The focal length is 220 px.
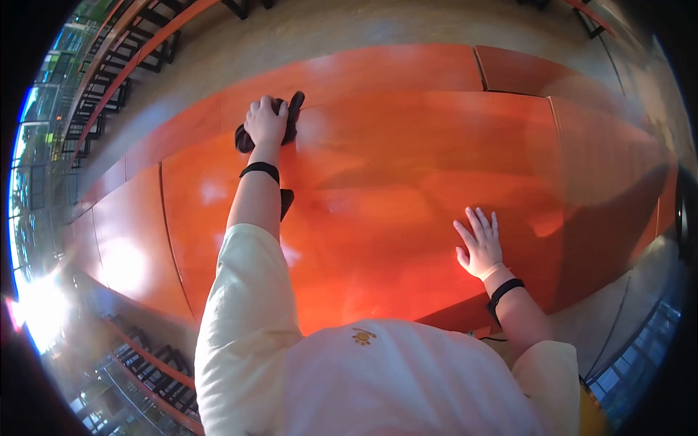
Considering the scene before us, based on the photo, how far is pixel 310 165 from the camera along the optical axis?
467 mm

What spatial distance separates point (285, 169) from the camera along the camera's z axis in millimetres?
482

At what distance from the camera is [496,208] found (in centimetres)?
42.8

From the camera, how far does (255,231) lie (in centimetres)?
30.2

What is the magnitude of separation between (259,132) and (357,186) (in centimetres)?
23.7

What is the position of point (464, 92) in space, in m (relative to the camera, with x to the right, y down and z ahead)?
(0.291, -0.307, 0.467)

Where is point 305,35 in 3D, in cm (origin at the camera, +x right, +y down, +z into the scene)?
(-28.9, -110.3, 106.0)

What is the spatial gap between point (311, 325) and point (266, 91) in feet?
2.942

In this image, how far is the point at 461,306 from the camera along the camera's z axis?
0.554 m

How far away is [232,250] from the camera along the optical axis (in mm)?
261

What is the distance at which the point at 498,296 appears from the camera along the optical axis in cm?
35.2

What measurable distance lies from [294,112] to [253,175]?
19.4cm

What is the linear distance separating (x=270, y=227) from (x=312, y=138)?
0.237m

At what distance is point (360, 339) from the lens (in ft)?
0.753

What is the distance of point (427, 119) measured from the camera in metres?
0.447

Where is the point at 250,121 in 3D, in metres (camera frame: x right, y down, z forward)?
(-0.223, -0.196, 0.428)
